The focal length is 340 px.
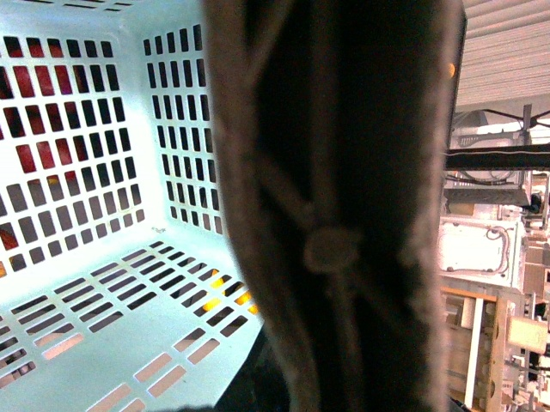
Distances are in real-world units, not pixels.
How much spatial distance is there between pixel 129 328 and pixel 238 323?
7.6 centimetres

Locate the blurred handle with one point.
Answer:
(332, 249)

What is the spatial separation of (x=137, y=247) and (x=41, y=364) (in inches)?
5.10

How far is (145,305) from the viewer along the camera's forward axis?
0.256 m

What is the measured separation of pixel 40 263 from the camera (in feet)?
0.881

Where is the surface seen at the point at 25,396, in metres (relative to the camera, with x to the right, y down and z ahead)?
(-0.143, 0.107, 0.195)

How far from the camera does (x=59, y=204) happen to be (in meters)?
0.271

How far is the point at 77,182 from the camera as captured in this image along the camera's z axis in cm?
28.1

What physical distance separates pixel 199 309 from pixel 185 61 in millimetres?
187

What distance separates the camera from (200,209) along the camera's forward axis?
31.0 cm

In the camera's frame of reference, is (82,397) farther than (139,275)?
No

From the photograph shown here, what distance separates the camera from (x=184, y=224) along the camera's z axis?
0.333 meters

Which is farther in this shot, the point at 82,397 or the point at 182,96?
the point at 182,96

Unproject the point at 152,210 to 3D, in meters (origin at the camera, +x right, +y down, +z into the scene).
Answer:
(-0.119, 0.000, 0.333)

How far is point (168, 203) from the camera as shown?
332 millimetres

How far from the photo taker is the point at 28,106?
23.9cm

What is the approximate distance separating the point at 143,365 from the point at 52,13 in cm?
24.4
